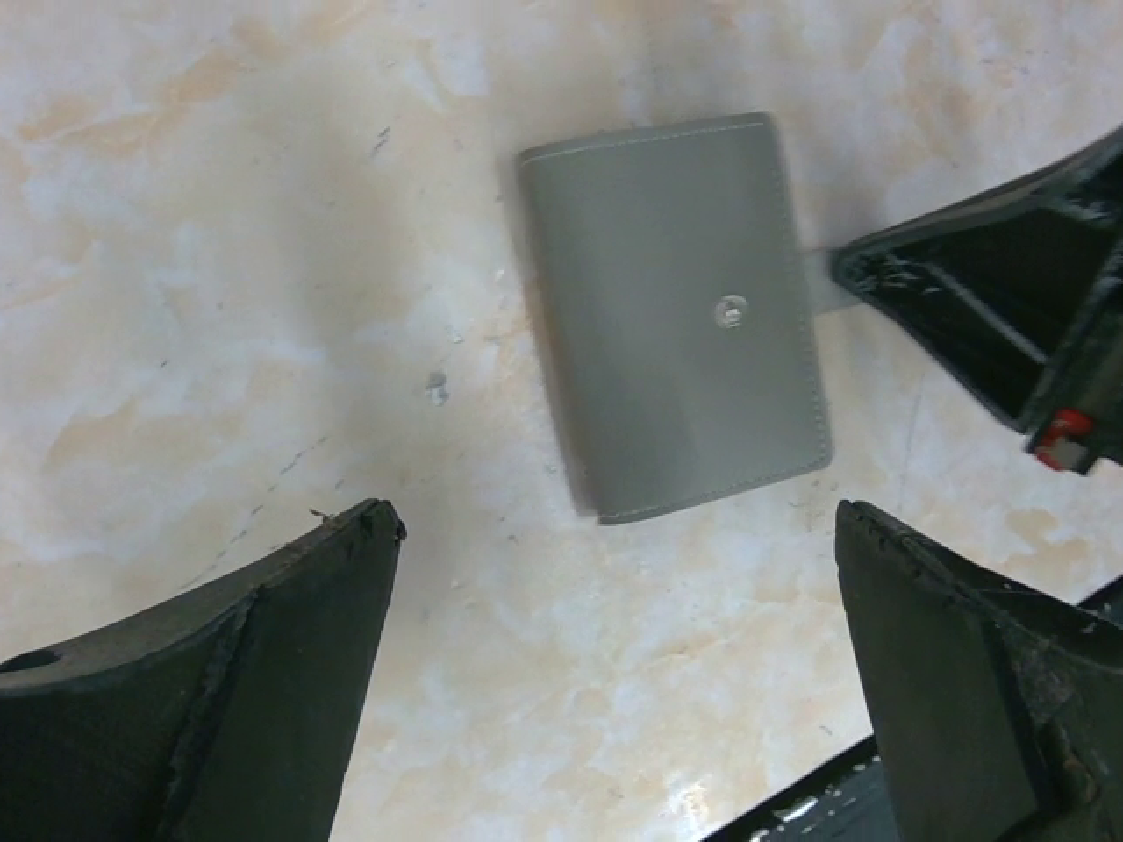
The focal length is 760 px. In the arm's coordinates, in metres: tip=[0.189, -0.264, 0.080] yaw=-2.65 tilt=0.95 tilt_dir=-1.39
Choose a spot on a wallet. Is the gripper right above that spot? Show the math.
Wallet: at (660, 211)
Going straight down, the gripper lands at: (515, 493)
Error right in the picture ~ 0.033 m
Error up in the picture ~ 0.077 m
Picture right, in the arm's axes = (cos(yaw), sin(yaw)) = (cos(-2.65), sin(-2.65)) = (-0.882, -0.472)
Picture up, in the arm's axes = (-sin(yaw), cos(yaw)) = (0.472, -0.882)
Move = error right * picture right + error up * picture up = 0.033 * (-0.882, -0.472) + 0.077 * (0.472, -0.882) = (0.007, -0.083) m
New position = tip + move = (0.189, -0.264) + (0.007, -0.083) = (0.196, -0.347) m
Distance to move = sqrt(0.007**2 + (-0.083)**2) = 0.083 m
Lined up (within 0.02 m)? 0.083 >= 0.02, so no
